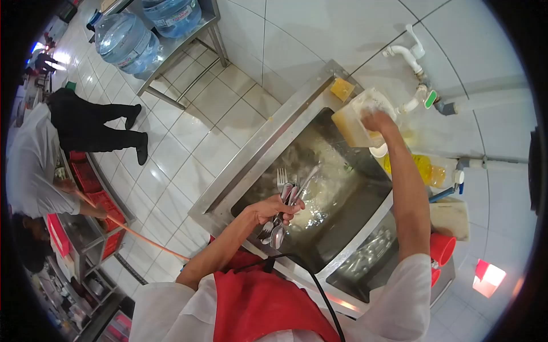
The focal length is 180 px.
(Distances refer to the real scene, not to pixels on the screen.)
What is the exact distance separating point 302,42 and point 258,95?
0.812 meters

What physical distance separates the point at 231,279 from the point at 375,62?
63.1 cm

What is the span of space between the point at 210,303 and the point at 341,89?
61.1cm

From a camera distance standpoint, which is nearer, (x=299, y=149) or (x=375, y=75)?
(x=375, y=75)

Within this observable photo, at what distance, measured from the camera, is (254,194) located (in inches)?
28.78

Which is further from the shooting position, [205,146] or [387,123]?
[205,146]

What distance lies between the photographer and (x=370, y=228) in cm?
57.2

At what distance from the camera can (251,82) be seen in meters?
1.261

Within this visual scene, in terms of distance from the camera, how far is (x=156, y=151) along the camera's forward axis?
122.2 cm

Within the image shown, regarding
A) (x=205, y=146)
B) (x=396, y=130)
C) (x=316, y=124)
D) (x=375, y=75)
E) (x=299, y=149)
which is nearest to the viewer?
(x=396, y=130)

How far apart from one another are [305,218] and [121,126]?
166.2cm

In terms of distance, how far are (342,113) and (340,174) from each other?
37.7cm

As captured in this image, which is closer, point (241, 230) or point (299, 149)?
point (241, 230)

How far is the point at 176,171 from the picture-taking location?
4.124 ft

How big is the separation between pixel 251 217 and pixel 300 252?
1.308ft

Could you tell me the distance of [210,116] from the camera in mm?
1258

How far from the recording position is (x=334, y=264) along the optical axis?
563 millimetres

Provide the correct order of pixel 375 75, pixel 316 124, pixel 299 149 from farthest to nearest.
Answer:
pixel 299 149 → pixel 316 124 → pixel 375 75

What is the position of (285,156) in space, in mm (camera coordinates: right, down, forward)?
(50, -63, 756)

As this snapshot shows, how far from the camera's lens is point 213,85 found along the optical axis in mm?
1221

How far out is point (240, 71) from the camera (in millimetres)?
1227

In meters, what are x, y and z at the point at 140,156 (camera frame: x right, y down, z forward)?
(-1.160, -0.126, 1.189)

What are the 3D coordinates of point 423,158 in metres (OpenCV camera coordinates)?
(0.414, -0.034, 0.356)
